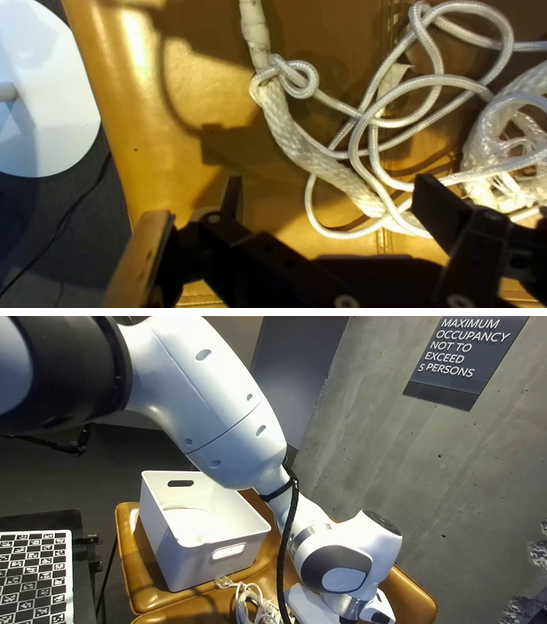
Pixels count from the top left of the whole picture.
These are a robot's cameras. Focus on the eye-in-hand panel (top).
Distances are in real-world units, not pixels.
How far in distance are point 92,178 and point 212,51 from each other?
1.05 meters

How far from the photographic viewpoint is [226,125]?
0.24 metres

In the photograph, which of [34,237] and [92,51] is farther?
[34,237]

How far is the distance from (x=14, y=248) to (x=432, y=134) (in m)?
1.48

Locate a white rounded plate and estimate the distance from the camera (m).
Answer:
(47,93), 0.943 m

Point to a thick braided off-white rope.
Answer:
[294,143]

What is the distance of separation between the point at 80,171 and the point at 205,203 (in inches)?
39.73

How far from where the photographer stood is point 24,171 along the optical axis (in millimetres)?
1034

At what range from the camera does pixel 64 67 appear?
91.3cm

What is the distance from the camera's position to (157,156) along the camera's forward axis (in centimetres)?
24.5

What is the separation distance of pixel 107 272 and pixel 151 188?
117.8cm

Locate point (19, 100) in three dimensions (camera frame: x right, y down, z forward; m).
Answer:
(-0.772, -0.163, 0.954)

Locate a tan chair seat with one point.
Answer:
(146, 163)

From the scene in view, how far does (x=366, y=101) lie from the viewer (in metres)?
0.23

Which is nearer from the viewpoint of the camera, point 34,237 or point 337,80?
point 337,80

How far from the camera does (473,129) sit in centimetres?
22.2

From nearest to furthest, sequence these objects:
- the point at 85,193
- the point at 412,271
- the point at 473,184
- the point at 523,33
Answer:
the point at 412,271 < the point at 523,33 < the point at 473,184 < the point at 85,193

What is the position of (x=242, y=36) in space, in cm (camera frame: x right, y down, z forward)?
(-2.1, -8.1, 21.6)

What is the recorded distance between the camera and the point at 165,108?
23.3cm

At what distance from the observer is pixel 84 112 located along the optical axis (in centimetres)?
95.8
